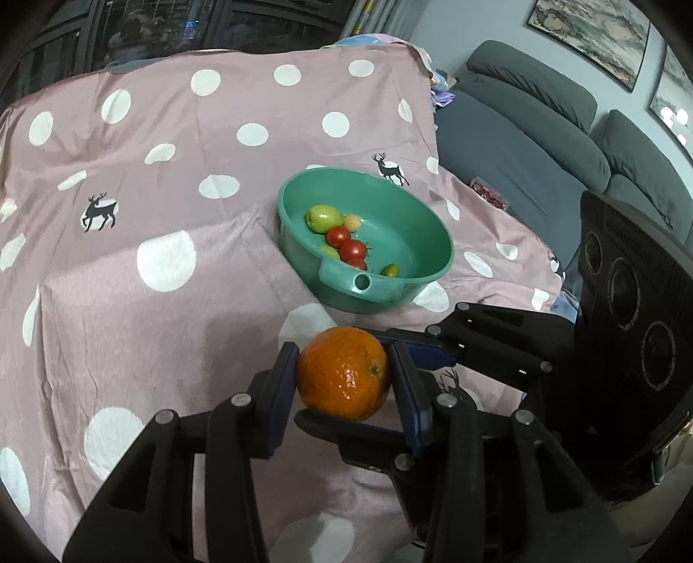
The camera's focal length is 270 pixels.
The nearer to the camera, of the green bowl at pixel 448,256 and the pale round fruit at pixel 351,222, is the green bowl.
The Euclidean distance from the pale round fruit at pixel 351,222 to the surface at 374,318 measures 0.151 m.
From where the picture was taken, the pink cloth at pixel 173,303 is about 0.221 m away.
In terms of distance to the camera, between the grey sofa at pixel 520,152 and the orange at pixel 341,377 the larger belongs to the grey sofa.
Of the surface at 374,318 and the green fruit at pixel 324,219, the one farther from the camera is the green fruit at pixel 324,219.
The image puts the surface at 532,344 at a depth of 0.111 m.
